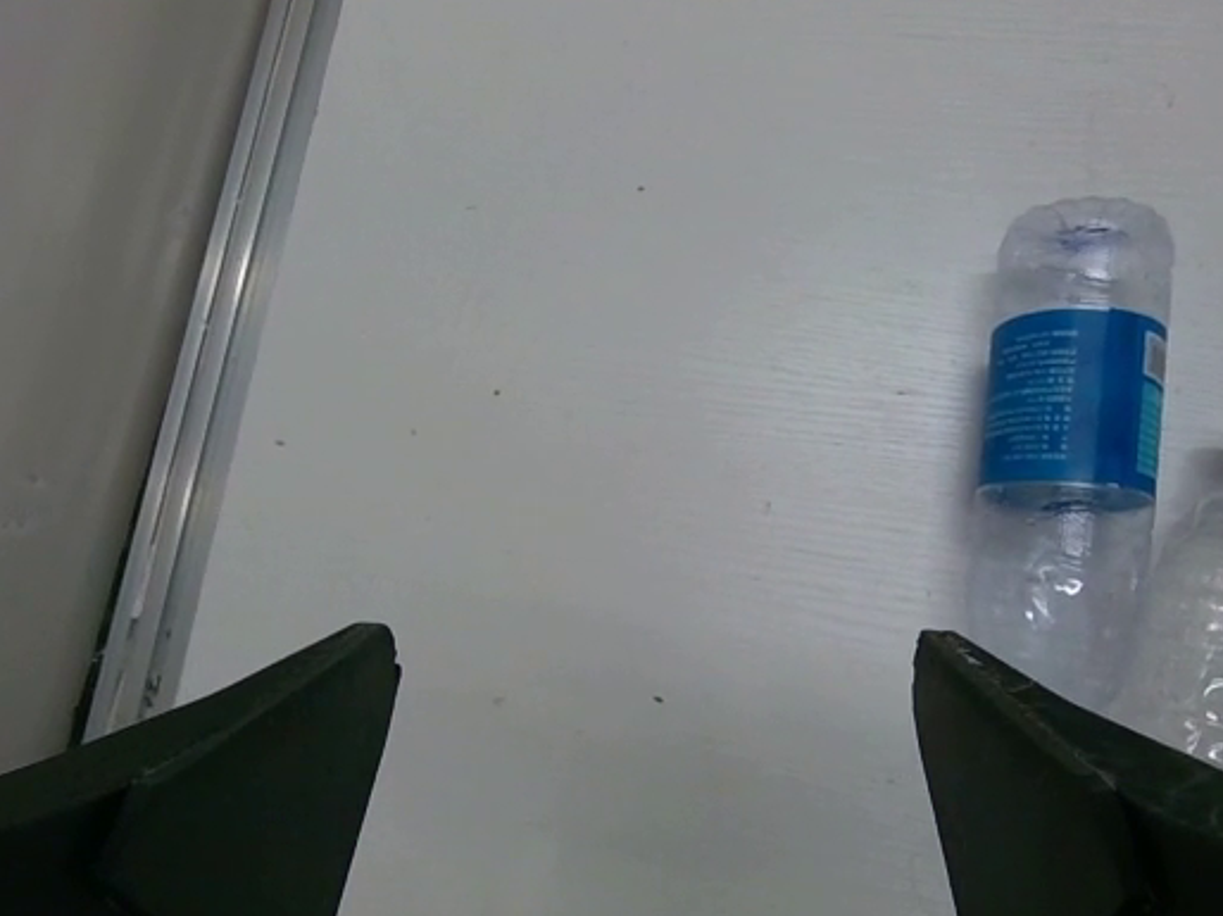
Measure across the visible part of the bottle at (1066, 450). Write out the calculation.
Actual size ≈ 5.9 cm
Edge pixels: (983, 443), (1156, 459)
Apparent size = √((1156 - 983)² + (459 - 443)²) = 174 px
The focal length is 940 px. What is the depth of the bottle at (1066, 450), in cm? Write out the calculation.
Distance = focal length × actual size / apparent size = 940 × 5.9 / 174 = 31.9 cm
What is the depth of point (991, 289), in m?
0.40
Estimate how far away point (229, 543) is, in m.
0.44
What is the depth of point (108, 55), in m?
0.43
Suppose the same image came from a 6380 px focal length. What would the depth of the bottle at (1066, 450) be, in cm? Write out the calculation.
Distance = focal length × actual size / apparent size = 6380 × 5.9 / 174 = 216.3 cm
